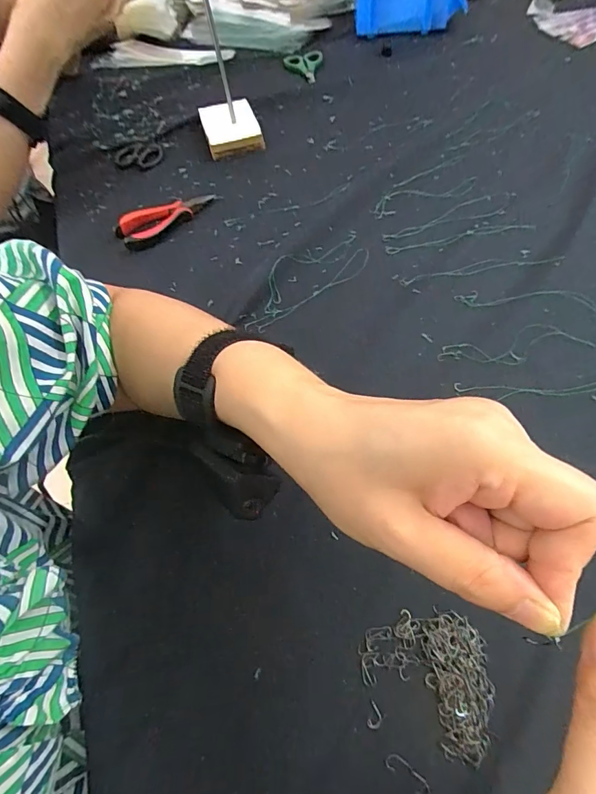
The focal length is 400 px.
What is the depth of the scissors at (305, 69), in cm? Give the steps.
Edges: (282, 63), (322, 63)
Actual size across the line of sight ≈ 6.1 cm
Size in pixels = 322 - 282 = 40 px
Distance from the camera = focal length × actual size / size in pixels = 400 × 6.1 / 40 = 61.0 cm
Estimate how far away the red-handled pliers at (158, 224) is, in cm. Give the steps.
Edges: (126, 247), (213, 194)
Actual size across the line of sight ≈ 11.5 cm
Size in pixels = √((213 - 126)² + (247 - 194)²) = 102 px
Distance from the camera = focal length × actual size / size in pixels = 400 × 11.5 / 102 = 45.1 cm
